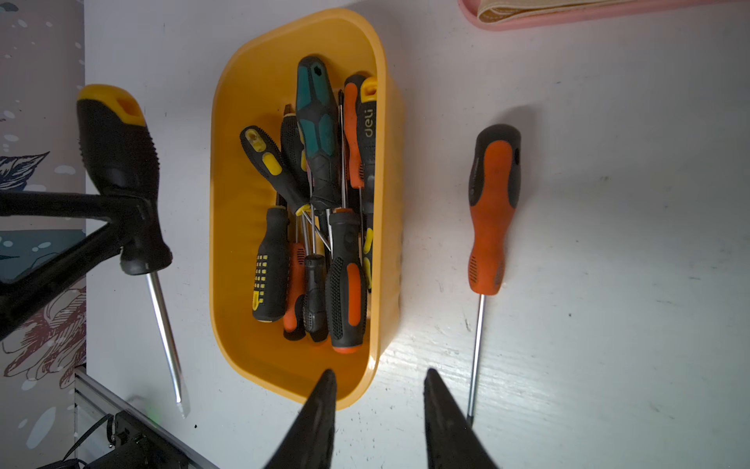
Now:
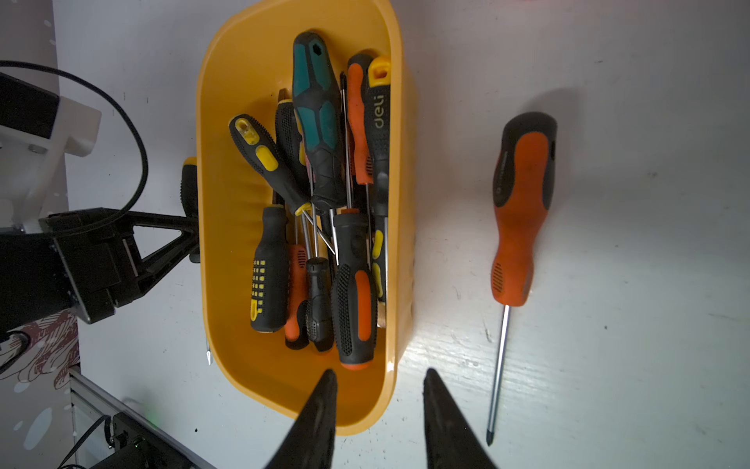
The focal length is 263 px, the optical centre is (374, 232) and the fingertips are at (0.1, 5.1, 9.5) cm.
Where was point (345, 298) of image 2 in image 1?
[337, 287]
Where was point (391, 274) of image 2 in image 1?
[376, 264]
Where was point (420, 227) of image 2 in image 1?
[407, 226]
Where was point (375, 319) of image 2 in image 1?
[364, 308]
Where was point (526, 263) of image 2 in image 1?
[497, 255]
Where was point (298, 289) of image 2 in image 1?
[297, 284]
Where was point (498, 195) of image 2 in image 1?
[472, 195]
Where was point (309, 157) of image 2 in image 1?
[309, 163]
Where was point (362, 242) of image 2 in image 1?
[354, 238]
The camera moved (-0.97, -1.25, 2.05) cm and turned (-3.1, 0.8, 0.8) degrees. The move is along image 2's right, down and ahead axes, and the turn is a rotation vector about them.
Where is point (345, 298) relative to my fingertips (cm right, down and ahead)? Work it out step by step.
In image 1: (337, 287)
Lens distortion: small
With the camera's turn undone = (337, 287) rotated by (3.1, -0.8, -0.8) degrees = (334, 273)
Disparity in y = 273 − 298 = -25 px
Pixels from centre = 273 − 232 = 41 px
Depth = (focal length × move down − pixels from centre × move ahead) ÷ disparity = (263 × (-1.25) − 41 × 2.05) ÷ (-25) = (-328.75 − 84.05) ÷ (-25) = -412.8 ÷ (-25) = 16.5 cm
Right of the camera ≈ -1.8 cm
Down from the camera ≈ 3.8 cm
From the fingertips = (right, down, depth) − fingertips = (-1.8, 3.8, 16.5) − (0.1, 5.1, 9.5) = (-1.9, -1.3, 7.0) cm
If I closed now, would that point be between the fingertips? no
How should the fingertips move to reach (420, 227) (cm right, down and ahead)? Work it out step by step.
In image 1: (407, 226)
Lens distortion: small
With the camera's turn undone = (407, 226) rotated by (3.1, -0.8, -0.8) degrees = (403, 211)
Disparity in x = 403 − 420 = -17 px
Pixels from centre = 403 − 374 = 29 px
Depth = (focal length × move right − pixels from centre × move ahead) ÷ disparity = (263 × (-0.97) − 29 × 2.05) ÷ (-17) = (-255.11 − 59.45) ÷ (-17) = -314.56 ÷ (-17) = 18.5 cm
Right of the camera = (x − centre x) × depth ÷ focal length = (420 − 374) × 18.5 ÷ 263 = 3.2 cm
Down from the camera = (y − centre y) × depth ÷ focal length = (227 − 232) × 18.5 ÷ 263 = -0.4 cm
From the fingertips = (right, down, depth) − fingertips = (3.2, -0.4, 18.5) − (0.1, 5.1, 9.5) = (3.1, -5.5, 9.0) cm
If I closed now, would that point be between the fingertips? no
